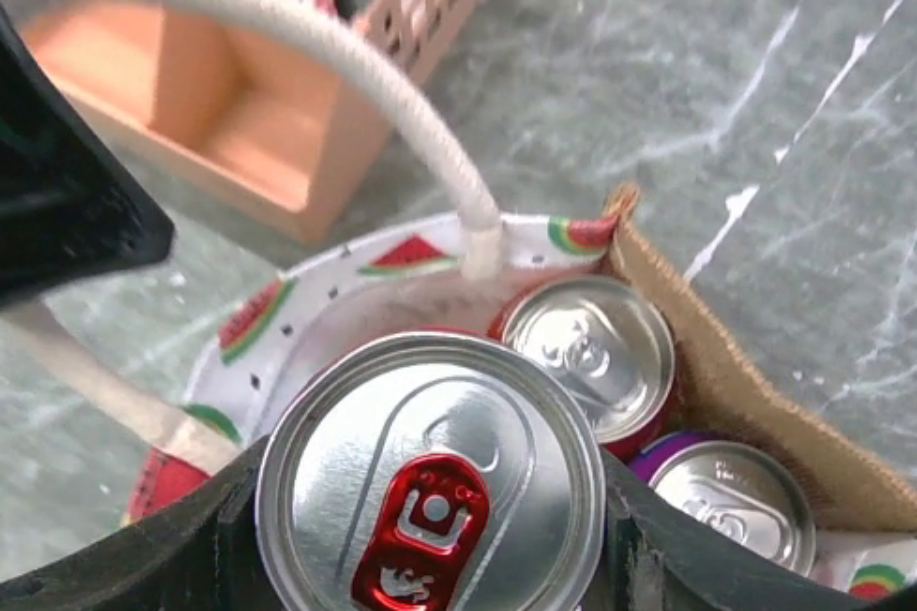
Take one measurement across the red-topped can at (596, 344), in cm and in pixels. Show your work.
Physical size ≈ 5.6 cm
Opposite edges: (538, 287), (667, 414)
Size in the image = √((667 - 538)² + (414 - 287)²) = 181 px
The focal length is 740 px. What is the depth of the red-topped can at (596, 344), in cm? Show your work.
Distance from the camera = focal length × physical size / size in the image = 740 × 5.6 / 181 = 22.9 cm
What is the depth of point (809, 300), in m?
0.361
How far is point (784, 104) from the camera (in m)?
0.386
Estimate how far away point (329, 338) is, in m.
0.239
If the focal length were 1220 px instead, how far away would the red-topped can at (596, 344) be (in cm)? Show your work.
Distance from the camera = focal length × physical size / size in the image = 1220 × 5.6 / 181 = 37.7 cm
